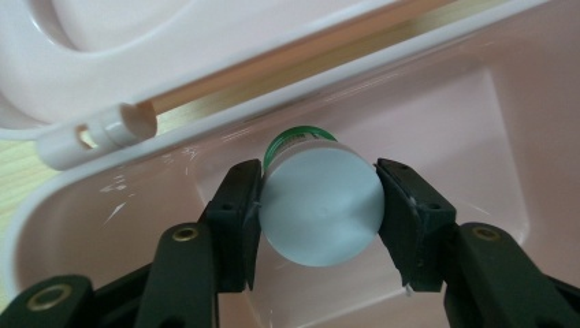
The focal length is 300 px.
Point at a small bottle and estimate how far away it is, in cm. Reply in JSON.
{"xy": [323, 194], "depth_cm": 9.0}
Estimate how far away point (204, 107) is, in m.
0.184
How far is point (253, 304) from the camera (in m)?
0.210
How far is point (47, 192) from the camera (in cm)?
6.7
